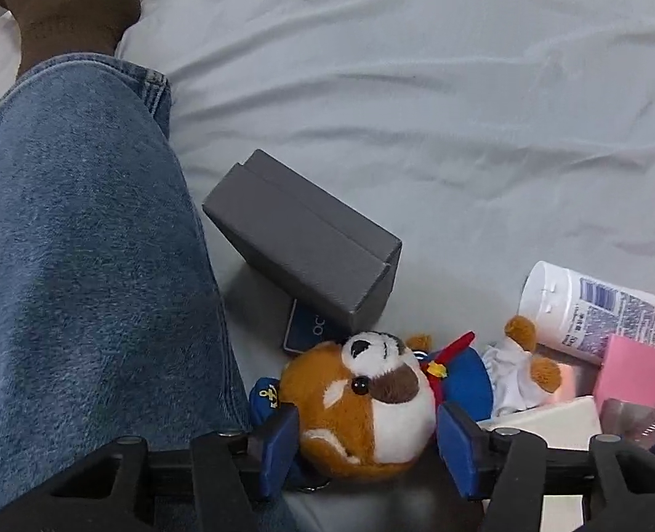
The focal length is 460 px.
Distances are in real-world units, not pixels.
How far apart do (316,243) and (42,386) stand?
0.358 feet

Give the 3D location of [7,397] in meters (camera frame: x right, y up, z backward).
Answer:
(-0.101, -0.038, -0.114)

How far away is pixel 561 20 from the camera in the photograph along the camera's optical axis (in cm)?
32.9

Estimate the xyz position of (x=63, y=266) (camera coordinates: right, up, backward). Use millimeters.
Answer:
(-98, 1, -150)

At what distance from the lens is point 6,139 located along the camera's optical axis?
0.672 feet

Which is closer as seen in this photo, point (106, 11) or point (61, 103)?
point (61, 103)

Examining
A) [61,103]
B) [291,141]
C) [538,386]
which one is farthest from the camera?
[291,141]

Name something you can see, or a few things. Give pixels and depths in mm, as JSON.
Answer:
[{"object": "brown sock", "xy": [61, 10], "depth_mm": 289}, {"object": "bed", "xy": [431, 77], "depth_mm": 297}, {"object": "stuffed toy", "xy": [369, 410], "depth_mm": 168}]

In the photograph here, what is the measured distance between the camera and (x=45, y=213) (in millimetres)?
162

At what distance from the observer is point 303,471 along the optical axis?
0.197m

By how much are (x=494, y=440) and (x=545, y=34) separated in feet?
1.168

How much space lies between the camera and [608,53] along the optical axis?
31.8 cm

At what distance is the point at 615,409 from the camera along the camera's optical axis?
0.185 metres

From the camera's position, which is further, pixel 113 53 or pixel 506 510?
pixel 113 53

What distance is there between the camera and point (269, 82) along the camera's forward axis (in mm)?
297

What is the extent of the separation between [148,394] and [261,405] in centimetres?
5.9

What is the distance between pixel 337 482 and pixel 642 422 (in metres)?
0.155

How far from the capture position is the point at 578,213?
0.262 meters
